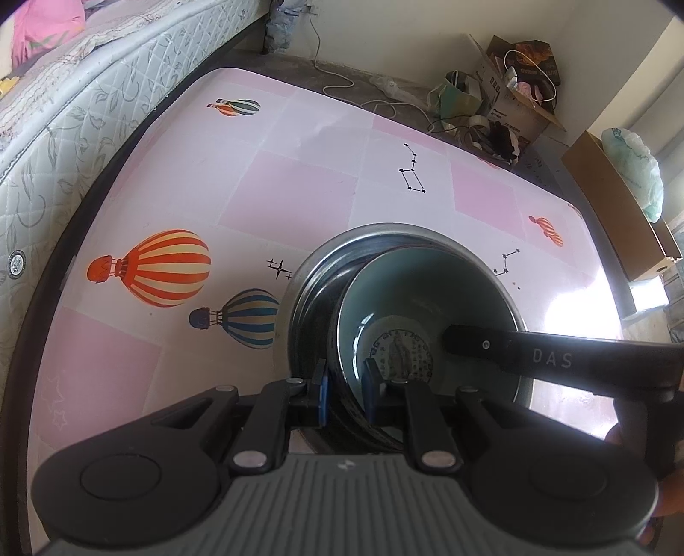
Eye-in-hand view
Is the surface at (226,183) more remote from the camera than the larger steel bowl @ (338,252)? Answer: Yes.
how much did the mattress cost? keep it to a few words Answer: can't tell from the photo
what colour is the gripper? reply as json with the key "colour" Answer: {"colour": "black"}
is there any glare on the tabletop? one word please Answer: yes
